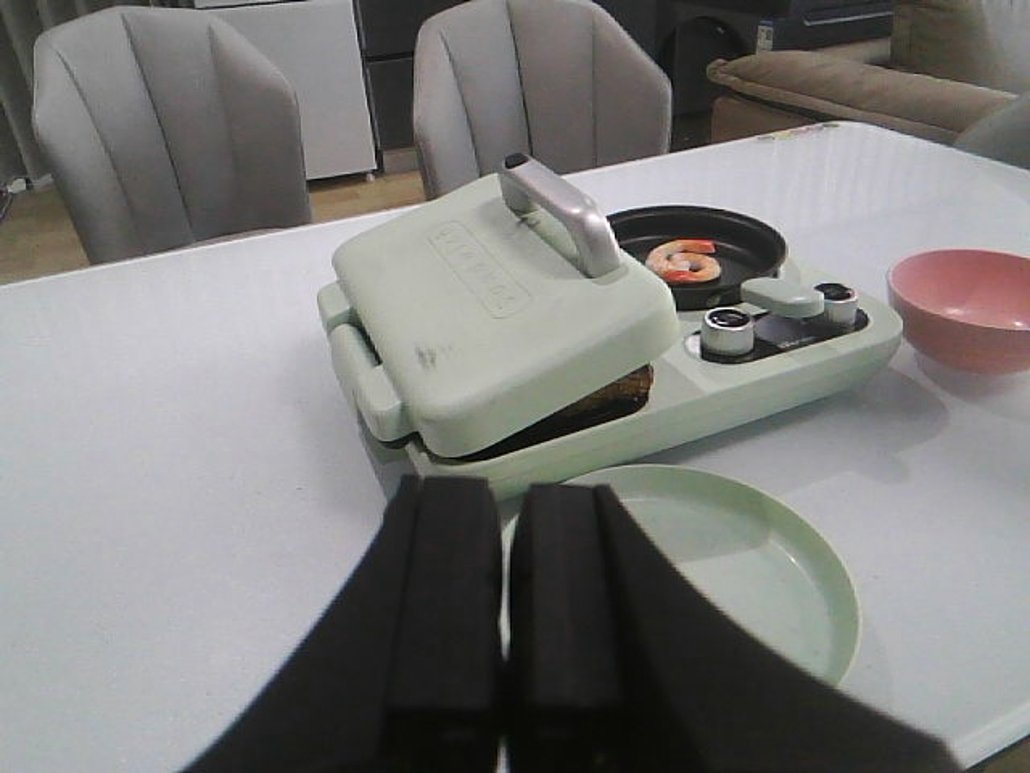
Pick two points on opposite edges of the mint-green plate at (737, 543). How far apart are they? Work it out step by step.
Real size ≈ 15.1 cm
Edges: (643, 465), (857, 643)
Size in the image = √((857 − 643)² + (643 − 465)²) = 278 px
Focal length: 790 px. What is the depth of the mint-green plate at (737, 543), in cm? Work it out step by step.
Distance from the camera = focal length × real size ÷ size in the image = 790 × 15.1 ÷ 278 = 42.9 cm
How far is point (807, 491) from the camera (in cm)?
48.8
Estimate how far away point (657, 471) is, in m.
0.48
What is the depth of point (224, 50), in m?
1.61
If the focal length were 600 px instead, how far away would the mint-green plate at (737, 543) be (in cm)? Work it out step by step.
Distance from the camera = focal length × real size ÷ size in the image = 600 × 15.1 ÷ 278 = 32.6 cm
